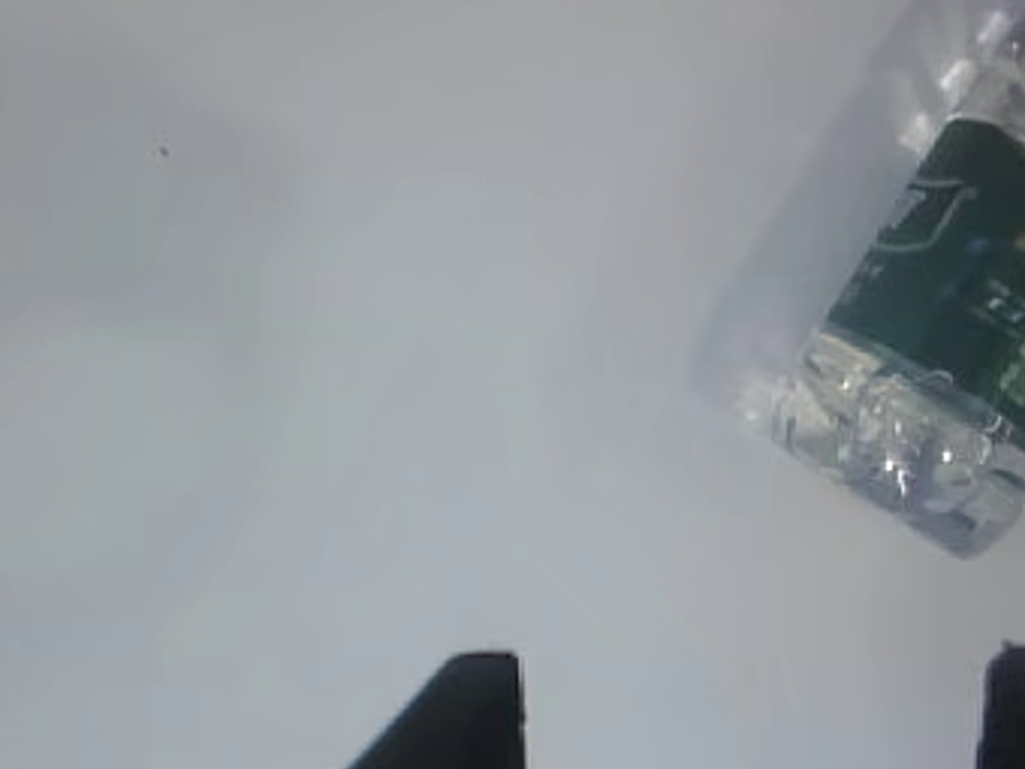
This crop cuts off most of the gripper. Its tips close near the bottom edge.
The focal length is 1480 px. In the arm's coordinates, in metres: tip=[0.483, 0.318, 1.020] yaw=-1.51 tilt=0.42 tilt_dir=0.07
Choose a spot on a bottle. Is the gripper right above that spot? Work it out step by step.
Bottle: at (969, 342)
Where the gripper would land: (742, 549)
Offset right in the picture ≈ 0.047 m
Offset up in the picture ≈ 0.047 m
Picture right, in the arm's axes = (cos(yaw), sin(yaw)) = (cos(-1.51), sin(-1.51)) = (0.061, -0.998)
Picture up, in the arm's axes = (-sin(yaw), cos(yaw)) = (0.998, 0.061)
Move = offset right × picture right + offset up × picture up = 0.047 × (0.061, -0.998) + 0.047 × (0.998, 0.061) = (0.050, -0.044) m
Target = tip + move = (0.483, 0.318) + (0.050, -0.044) = (0.533, 0.274) m
Length of the move = √(0.050² + (-0.044)²) = 0.067 m
Lined up (within 0.02 m)? 0.067 ≥ 0.02, so no
